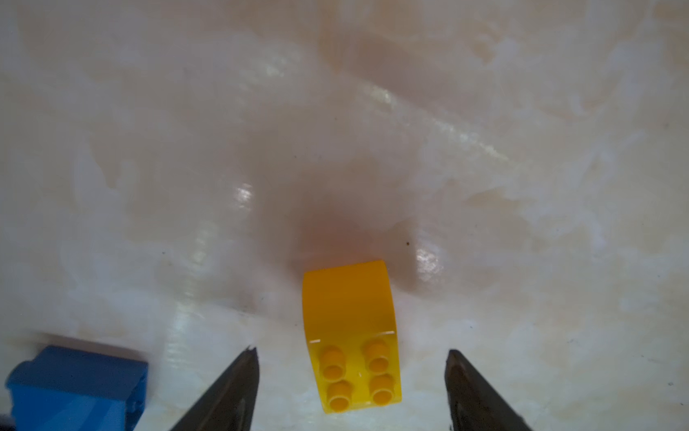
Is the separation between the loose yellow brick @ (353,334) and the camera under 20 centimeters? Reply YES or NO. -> YES
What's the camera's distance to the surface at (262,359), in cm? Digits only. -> 12.6
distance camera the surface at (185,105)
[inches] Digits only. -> 3.2
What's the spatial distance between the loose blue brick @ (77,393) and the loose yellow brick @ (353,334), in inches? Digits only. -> 4.2
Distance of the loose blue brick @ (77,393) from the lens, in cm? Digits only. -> 10.8
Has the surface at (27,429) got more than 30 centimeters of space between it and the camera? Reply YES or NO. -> NO
